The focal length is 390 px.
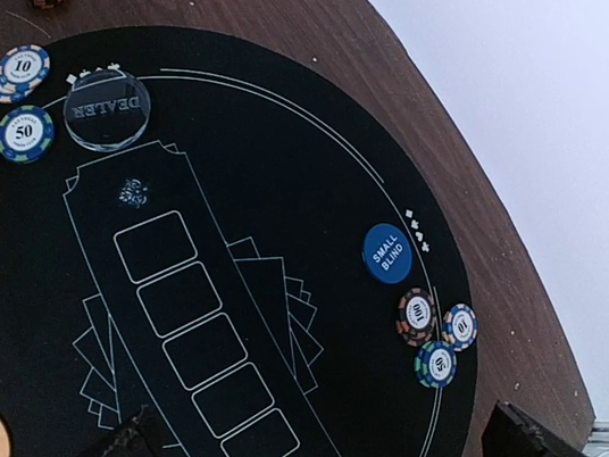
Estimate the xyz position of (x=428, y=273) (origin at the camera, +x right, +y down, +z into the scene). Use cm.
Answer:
(10.7, 3.9, 31.9)

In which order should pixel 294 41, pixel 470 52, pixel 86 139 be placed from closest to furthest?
pixel 86 139, pixel 294 41, pixel 470 52

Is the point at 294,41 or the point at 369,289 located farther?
the point at 294,41

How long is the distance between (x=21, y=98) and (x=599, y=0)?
0.470 meters

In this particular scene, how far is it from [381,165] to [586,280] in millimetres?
295

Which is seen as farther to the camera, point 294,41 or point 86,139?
point 294,41

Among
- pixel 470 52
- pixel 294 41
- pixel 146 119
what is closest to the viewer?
pixel 146 119

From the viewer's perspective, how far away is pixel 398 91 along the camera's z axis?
0.372 metres

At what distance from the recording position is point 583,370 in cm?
41.6

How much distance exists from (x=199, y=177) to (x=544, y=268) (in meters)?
0.405

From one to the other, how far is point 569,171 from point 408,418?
0.974 ft

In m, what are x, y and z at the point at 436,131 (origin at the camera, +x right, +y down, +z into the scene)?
(0.139, -0.103, 0.382)

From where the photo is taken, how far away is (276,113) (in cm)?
29.2

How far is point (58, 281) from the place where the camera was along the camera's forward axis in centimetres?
19.2

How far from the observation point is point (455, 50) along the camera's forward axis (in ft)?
1.207

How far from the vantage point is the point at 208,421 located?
0.688ft

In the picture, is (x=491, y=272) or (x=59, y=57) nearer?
(x=59, y=57)

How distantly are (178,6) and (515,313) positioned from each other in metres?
0.447

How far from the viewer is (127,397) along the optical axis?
193 mm

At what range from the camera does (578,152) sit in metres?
0.321

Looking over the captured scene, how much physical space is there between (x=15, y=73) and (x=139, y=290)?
173mm

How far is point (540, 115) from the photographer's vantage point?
1.099 feet

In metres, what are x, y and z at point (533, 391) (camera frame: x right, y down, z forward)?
(0.256, 0.185, 0.355)
